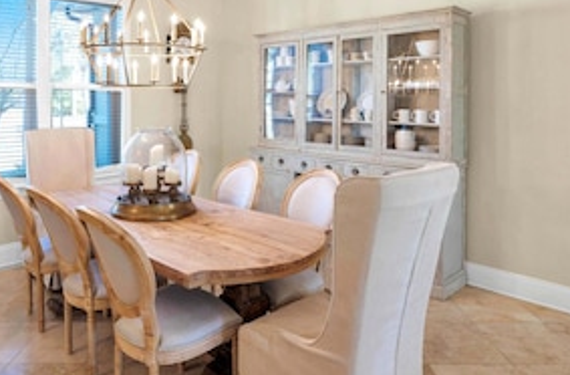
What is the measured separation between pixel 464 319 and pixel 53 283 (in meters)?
2.77

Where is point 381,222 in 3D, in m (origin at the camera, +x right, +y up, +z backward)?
(0.28, -0.09, -1.52)

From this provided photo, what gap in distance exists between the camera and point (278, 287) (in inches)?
100

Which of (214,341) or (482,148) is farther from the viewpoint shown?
(482,148)

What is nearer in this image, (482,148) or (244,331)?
(244,331)

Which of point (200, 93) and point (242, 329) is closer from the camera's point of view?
point (242, 329)

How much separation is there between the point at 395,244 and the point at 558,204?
226cm

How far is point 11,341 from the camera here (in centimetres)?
293

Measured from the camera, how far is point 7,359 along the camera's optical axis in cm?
275

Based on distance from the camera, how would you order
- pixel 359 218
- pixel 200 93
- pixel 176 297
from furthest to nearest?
pixel 200 93 > pixel 176 297 > pixel 359 218

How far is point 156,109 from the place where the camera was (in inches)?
191

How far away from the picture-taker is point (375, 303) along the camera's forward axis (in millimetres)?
1673

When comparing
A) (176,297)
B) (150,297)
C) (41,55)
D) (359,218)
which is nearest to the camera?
(359,218)

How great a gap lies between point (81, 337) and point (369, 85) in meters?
2.64

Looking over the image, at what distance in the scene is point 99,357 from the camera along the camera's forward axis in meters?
2.78

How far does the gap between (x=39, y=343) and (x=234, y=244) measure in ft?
4.74

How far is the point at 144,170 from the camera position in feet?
9.24

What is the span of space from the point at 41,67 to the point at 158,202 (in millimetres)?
2130

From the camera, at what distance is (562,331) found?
318cm

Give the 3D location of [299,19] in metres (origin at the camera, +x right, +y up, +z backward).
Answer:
(0.13, 1.62, -4.56)

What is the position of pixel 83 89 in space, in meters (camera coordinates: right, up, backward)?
(-1.83, 0.90, -4.36)

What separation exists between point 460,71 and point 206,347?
2457 millimetres

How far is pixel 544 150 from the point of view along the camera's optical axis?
133 inches
